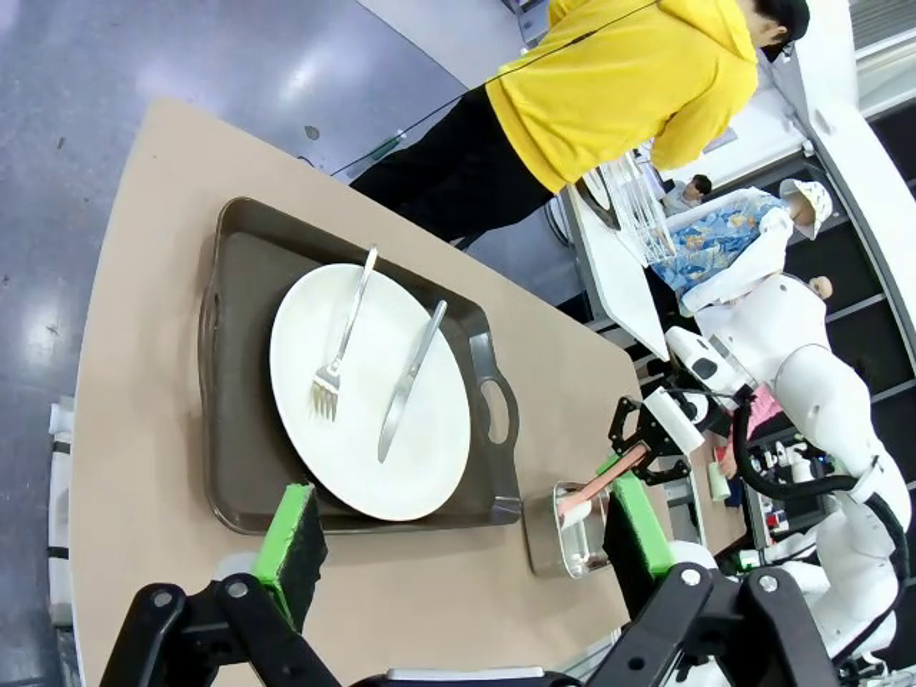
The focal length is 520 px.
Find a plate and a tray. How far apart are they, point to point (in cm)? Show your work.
Plate: at (405, 487), depth ≈ 47.7 cm
Tray: at (265, 249), depth ≈ 45.7 cm
Offset in the image plane ≈ 25.8 cm
Depth offset = 47.7 - 45.7 = 2.0 cm
Distance = √(offset in the image plane² + depth offset²) = √(25.8² + 2.0²) = 25.9 cm
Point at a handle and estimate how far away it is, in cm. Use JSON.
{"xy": [374, 251], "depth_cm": 52.1}
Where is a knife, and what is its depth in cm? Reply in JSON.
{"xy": [402, 390], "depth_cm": 52.4}
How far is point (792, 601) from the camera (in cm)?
8.0
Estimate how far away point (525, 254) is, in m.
3.112
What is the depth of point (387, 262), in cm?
55.5
